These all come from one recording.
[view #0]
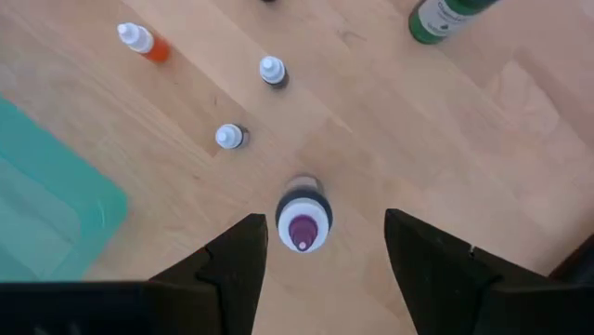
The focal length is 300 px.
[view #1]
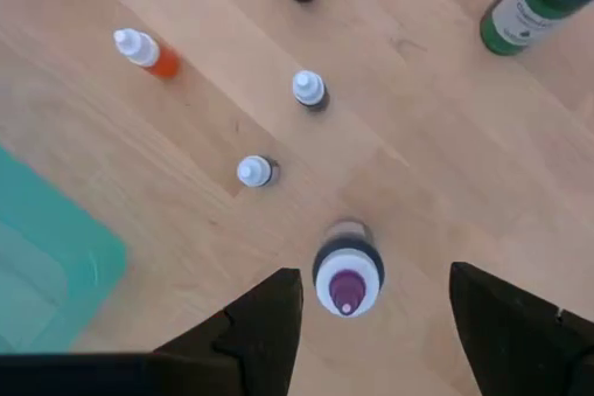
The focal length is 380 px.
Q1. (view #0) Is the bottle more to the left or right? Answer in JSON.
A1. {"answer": "left"}

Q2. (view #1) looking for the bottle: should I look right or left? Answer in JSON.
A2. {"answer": "left"}

